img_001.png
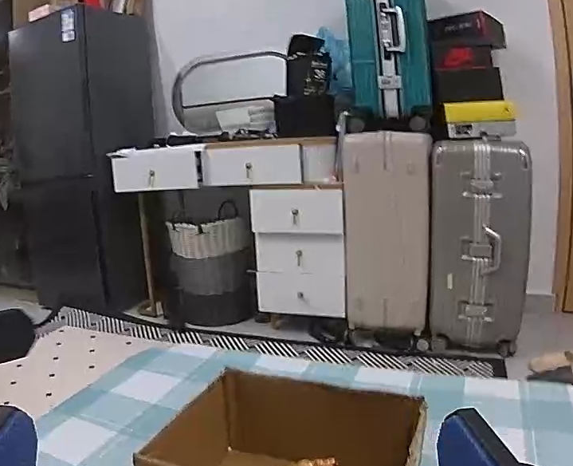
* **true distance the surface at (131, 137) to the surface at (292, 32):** 3 feet
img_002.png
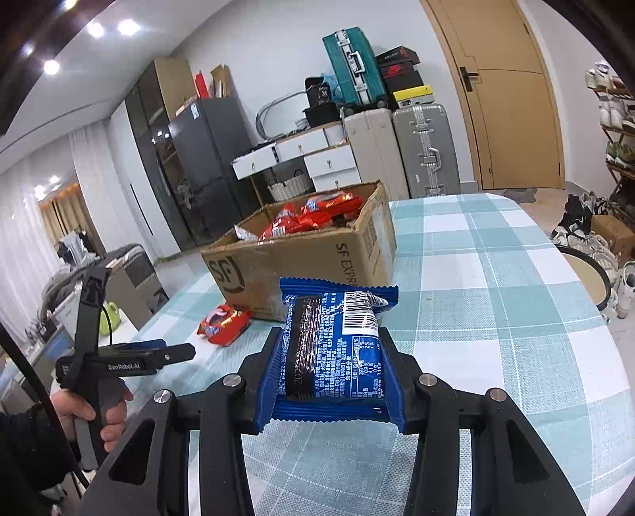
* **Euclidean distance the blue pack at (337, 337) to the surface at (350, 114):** 5 feet
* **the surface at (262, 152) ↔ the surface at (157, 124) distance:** 5 feet
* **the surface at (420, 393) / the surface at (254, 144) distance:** 8 feet
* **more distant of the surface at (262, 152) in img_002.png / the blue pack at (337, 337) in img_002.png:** The surface at (262, 152) in img_002.png
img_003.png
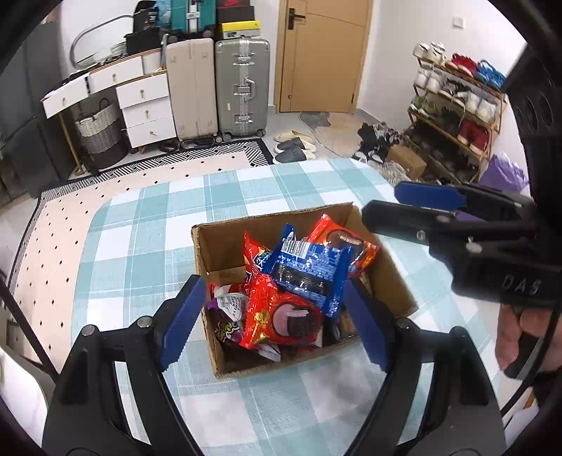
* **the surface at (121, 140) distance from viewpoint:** 4 feet
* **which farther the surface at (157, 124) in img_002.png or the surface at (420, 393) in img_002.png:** The surface at (157, 124) in img_002.png
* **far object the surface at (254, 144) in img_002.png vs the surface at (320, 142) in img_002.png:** The surface at (254, 144) in img_002.png
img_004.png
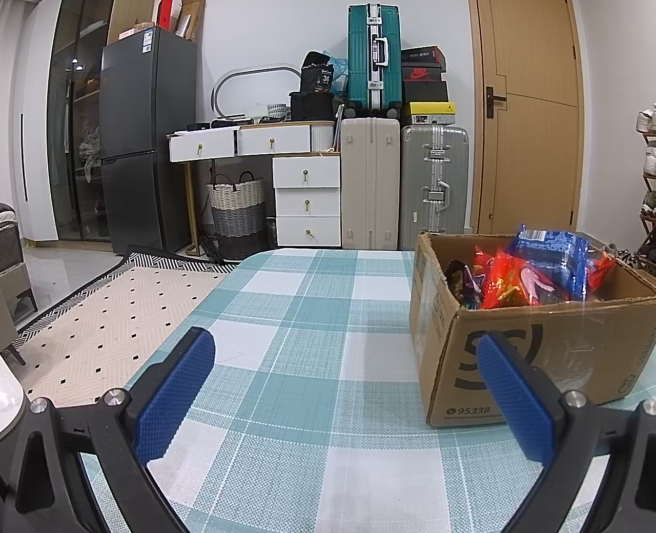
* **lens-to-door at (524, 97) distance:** 5 feet
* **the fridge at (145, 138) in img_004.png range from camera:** 5 feet
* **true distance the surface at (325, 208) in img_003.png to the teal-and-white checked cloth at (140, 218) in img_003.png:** 1 foot
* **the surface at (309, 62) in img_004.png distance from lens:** 5 feet
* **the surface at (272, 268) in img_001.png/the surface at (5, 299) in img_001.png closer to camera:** The surface at (272, 268) in img_001.png
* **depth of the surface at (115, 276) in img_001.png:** 7 feet
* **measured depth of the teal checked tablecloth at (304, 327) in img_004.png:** 1 foot
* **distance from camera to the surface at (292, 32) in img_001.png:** 7 feet
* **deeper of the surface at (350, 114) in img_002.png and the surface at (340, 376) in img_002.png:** The surface at (350, 114) in img_002.png
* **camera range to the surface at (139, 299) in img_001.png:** 8 feet
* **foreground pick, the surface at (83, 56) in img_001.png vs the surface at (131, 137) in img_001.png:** The surface at (83, 56) in img_001.png
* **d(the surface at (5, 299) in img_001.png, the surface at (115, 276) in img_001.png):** 3 feet
